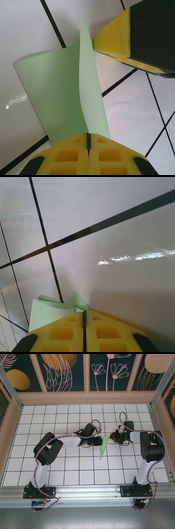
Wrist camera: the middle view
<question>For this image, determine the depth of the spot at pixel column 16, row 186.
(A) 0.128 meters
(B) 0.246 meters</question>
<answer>(A) 0.128 meters</answer>
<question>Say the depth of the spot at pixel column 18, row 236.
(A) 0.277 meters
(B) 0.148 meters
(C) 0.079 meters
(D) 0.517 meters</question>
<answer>(B) 0.148 meters</answer>
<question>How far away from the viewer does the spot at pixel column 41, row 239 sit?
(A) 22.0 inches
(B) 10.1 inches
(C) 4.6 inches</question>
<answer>(C) 4.6 inches</answer>
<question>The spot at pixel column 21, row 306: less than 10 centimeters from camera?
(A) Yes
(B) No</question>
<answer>(B) No</answer>
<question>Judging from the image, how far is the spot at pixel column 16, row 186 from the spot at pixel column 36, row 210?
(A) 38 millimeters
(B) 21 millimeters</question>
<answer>(A) 38 millimeters</answer>
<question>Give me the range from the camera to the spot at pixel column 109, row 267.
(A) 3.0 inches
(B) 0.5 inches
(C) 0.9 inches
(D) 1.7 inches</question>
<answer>(A) 3.0 inches</answer>
